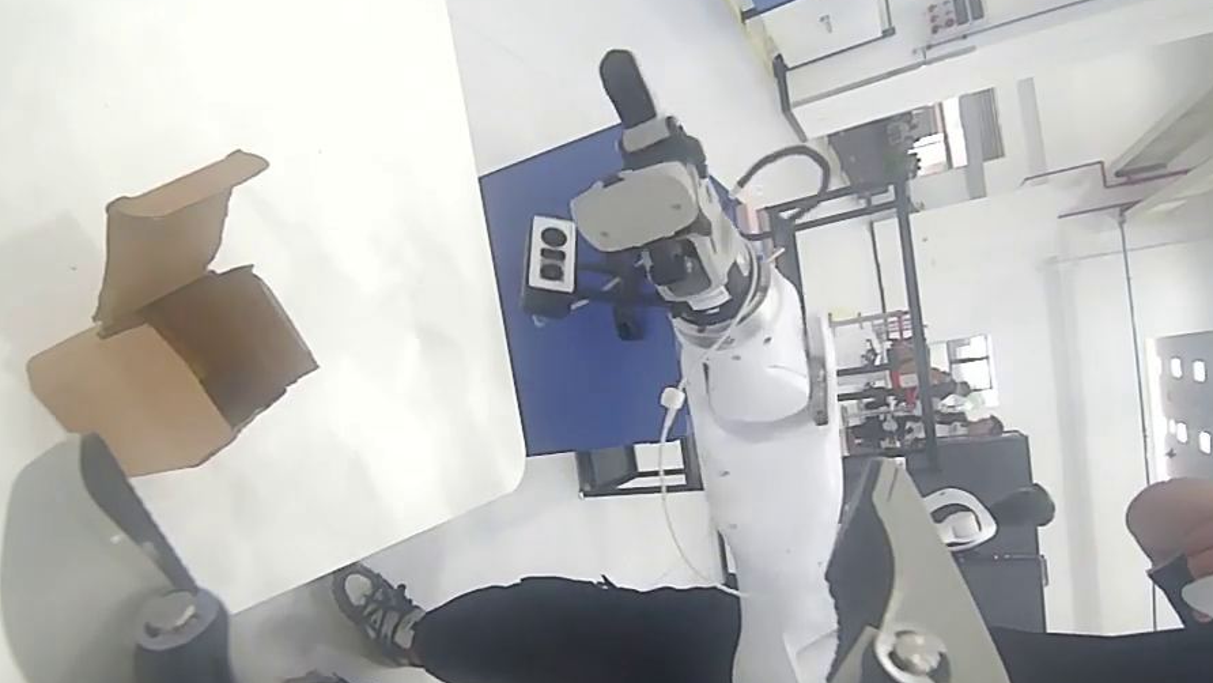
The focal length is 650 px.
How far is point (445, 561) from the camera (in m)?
1.632
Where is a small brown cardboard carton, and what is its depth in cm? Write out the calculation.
Location: (158, 334)
Opposite edges: (44, 351), (273, 294)
Size in the image = √((273 - 44)² + (351 - 294)²) = 236 px
Real size ≈ 12.0 cm
Depth = focal length × real size / size in the image = 650 × 12.0 / 236 = 33.1 cm
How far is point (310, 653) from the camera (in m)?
1.257
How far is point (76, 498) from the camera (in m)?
0.082
